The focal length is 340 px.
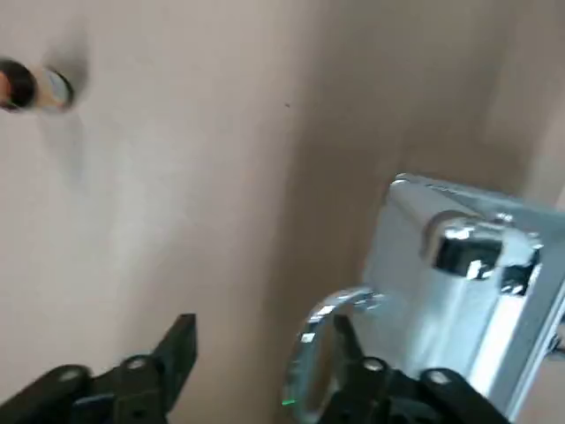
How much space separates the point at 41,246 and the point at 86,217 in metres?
0.07

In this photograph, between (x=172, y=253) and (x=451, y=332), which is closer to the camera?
(x=451, y=332)

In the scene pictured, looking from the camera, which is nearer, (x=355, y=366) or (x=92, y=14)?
(x=355, y=366)

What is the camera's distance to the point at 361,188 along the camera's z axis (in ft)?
1.33

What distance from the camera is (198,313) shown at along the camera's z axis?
43.8 cm

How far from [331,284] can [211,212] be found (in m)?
0.17

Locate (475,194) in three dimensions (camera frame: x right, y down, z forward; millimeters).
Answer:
(173, -20, 307)

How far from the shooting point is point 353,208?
411 millimetres

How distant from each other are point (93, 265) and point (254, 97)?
28.0 centimetres

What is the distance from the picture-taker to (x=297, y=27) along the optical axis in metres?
0.36

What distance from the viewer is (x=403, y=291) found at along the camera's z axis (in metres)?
0.20

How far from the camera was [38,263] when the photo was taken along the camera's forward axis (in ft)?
1.35

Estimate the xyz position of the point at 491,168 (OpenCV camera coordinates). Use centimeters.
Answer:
(24.7, -5.8, 40.5)

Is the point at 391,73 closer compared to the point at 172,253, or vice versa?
the point at 391,73

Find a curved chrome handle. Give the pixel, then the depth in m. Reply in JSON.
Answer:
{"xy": [305, 353], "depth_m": 0.218}

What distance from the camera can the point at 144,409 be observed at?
77 millimetres

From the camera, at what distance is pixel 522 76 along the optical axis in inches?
14.94

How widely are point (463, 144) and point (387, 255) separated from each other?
0.23m
